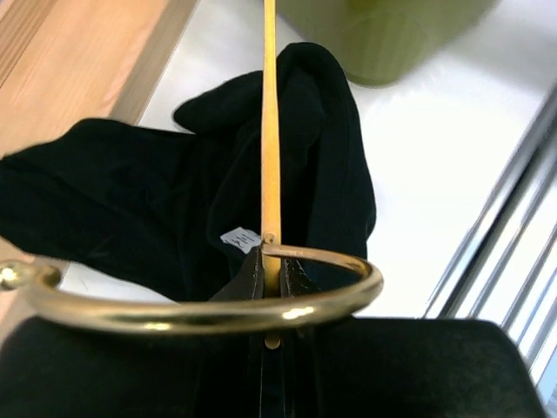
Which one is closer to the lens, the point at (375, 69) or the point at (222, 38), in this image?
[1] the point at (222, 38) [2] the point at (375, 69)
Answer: 2
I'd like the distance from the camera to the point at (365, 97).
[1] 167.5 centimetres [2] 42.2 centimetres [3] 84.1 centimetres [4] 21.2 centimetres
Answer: 2
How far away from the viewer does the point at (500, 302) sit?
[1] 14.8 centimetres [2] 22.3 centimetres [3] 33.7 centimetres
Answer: 3
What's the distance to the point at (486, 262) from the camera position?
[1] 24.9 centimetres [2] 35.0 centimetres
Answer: 2
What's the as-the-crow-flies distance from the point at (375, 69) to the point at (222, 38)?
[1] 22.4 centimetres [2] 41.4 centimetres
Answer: 1
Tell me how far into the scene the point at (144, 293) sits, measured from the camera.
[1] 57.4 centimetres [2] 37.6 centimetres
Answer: 2
